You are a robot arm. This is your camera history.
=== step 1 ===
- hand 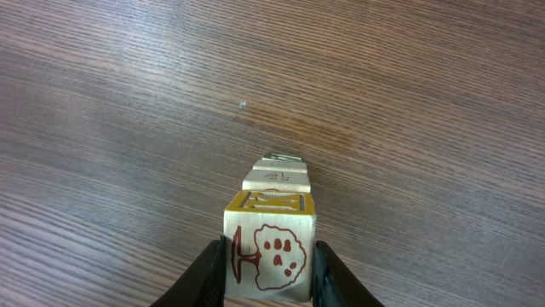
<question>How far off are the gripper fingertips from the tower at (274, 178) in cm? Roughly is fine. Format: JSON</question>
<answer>{"answer_cm": 4}</answer>
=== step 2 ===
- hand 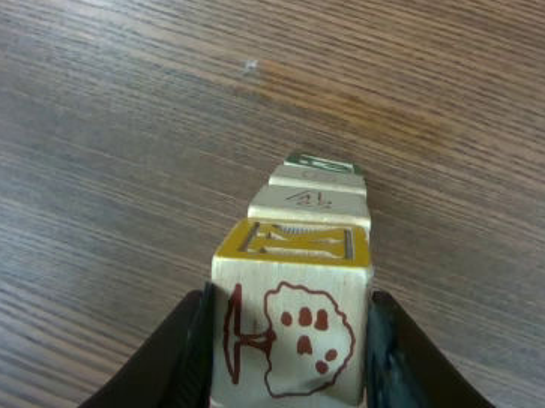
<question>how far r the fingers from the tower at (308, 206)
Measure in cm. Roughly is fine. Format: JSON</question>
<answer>{"answer_cm": 4}</answer>
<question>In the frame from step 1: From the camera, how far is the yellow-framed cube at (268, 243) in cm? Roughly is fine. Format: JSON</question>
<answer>{"answer_cm": 9}</answer>
